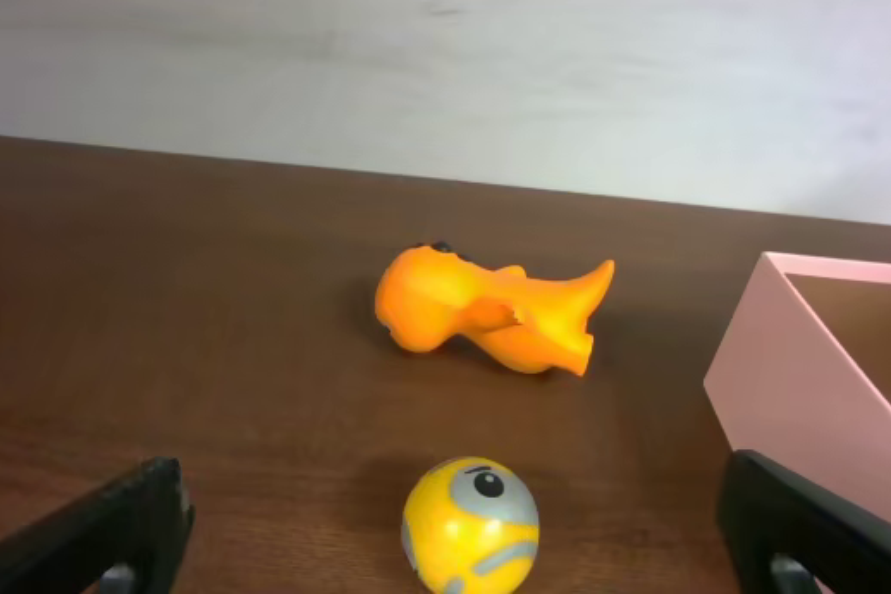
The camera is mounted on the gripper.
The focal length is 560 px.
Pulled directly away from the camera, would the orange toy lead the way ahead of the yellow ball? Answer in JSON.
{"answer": "yes"}
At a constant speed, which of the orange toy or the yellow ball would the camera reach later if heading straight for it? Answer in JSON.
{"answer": "the orange toy"}
